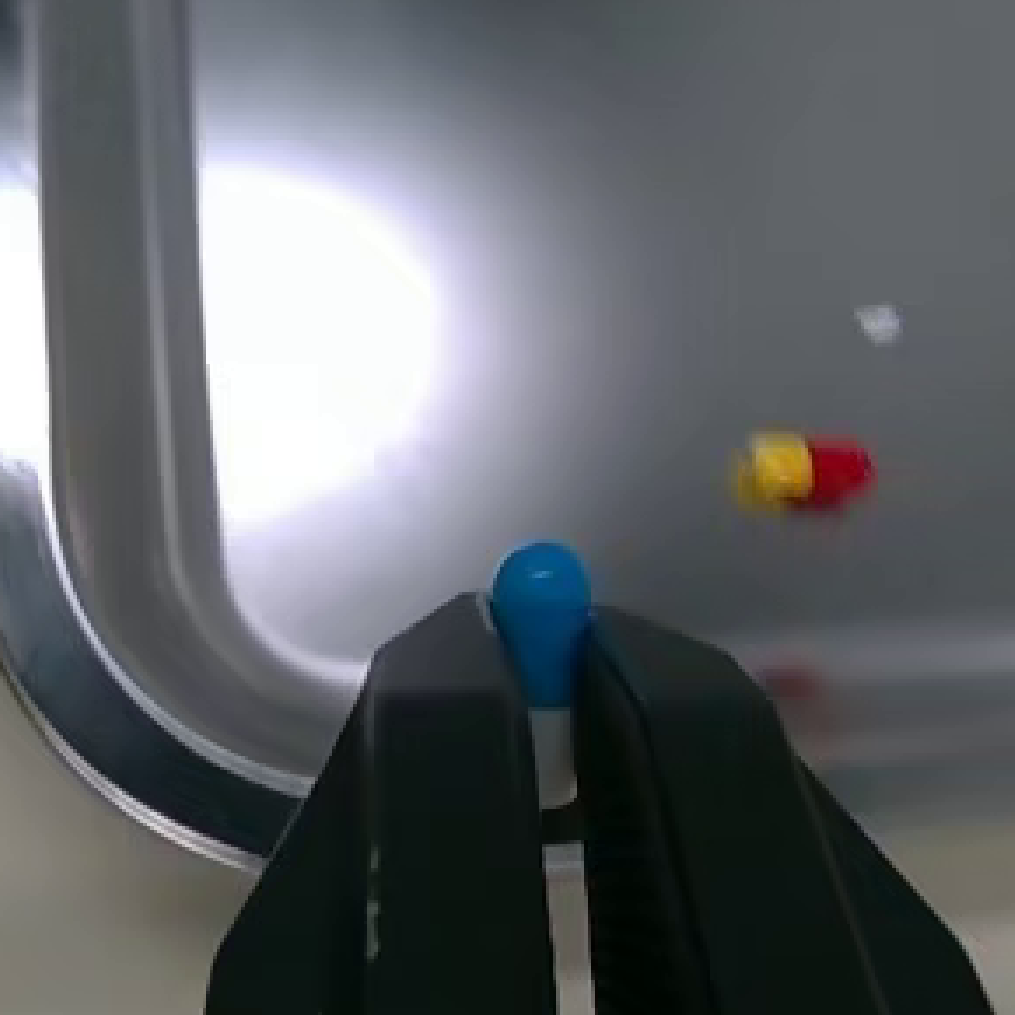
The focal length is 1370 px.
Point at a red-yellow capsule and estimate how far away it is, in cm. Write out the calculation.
Location: (806, 463)
Opposite edges: (736, 472), (873, 472)
Size in pixels = 873 − 736 = 137 px
Actual size ≈ 1.9 cm
Depth = focal length × actual size ÷ size in pixels = 1370 × 1.9 ÷ 137 = 19.0 cm
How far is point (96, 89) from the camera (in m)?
0.189
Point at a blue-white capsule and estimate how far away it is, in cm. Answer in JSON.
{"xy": [537, 607], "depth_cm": 9.9}
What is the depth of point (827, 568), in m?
0.194
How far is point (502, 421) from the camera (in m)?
0.194
